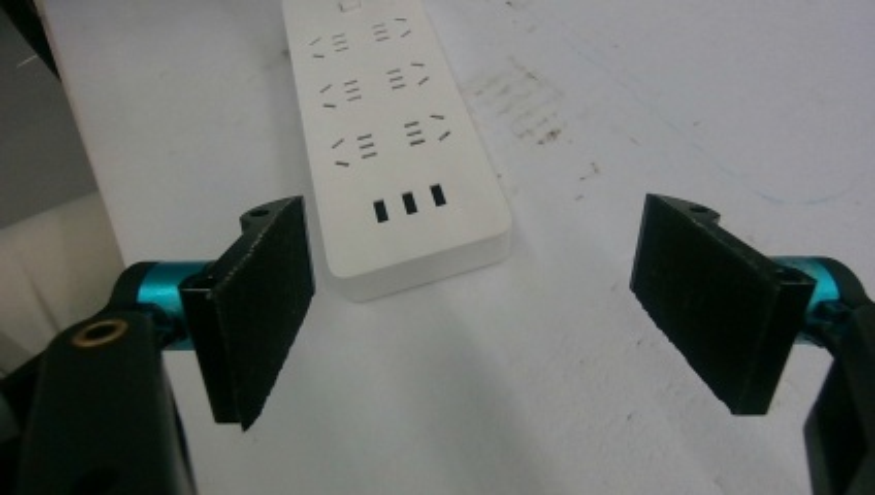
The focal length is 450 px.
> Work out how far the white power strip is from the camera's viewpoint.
21.2 cm
